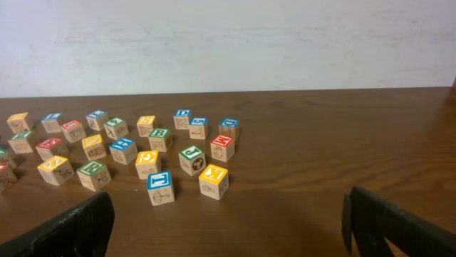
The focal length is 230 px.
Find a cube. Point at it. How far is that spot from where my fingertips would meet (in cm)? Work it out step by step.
Where the fingertips would meet: at (225, 212), depth ~ 9.5 cm
Cube: at (214, 182), depth ~ 29.6 cm
Ahead = object depth - fingertip depth = 29.6 - 9.5 = 20.1 cm
Right of the fingertips ~ -1.4 cm
Down from the fingertips ~ 3.5 cm
Total distance = sqrt(ahead**2 + right**2 + down**2) = sqrt(20.1**2 + (-1.4)**2 + 3.5**2) = 20.5 cm
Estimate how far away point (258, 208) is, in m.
0.295
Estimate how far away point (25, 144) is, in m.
0.408
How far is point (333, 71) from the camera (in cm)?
58.0
